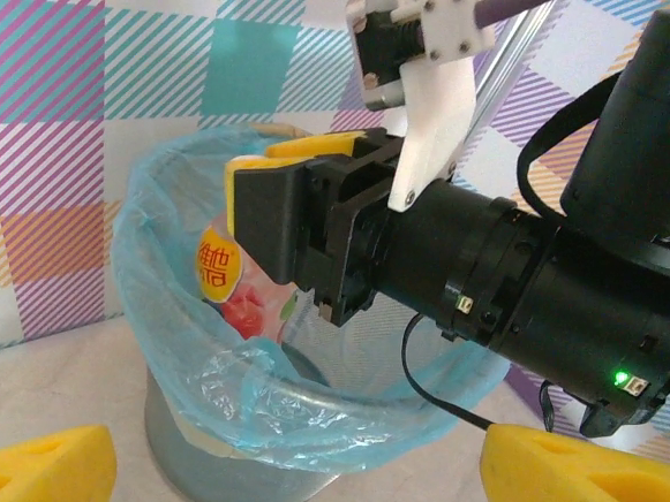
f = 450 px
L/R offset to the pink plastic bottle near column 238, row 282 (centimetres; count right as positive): -3.3
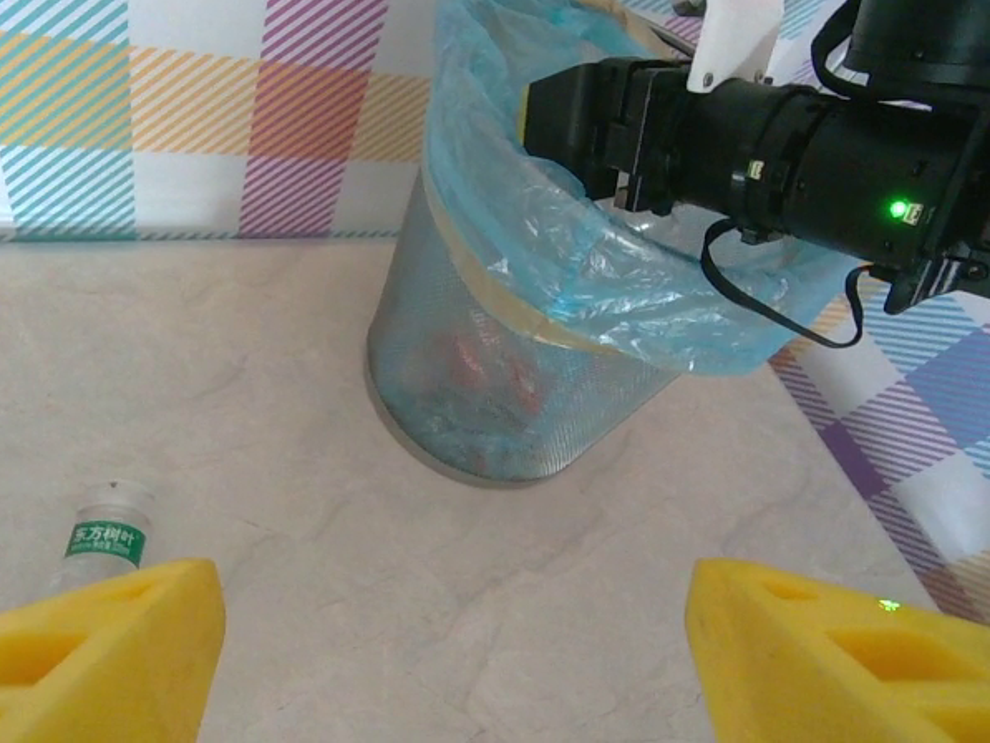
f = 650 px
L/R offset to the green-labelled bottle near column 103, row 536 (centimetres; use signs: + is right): -19.4
